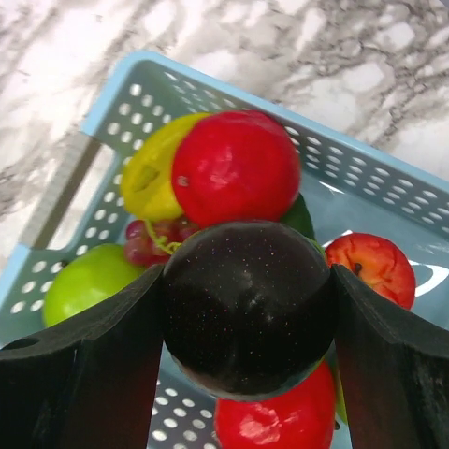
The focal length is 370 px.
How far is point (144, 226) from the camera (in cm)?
24.8
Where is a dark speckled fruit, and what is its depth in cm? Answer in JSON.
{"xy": [251, 304], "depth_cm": 10.9}
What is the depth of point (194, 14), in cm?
32.1
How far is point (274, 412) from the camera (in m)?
0.199
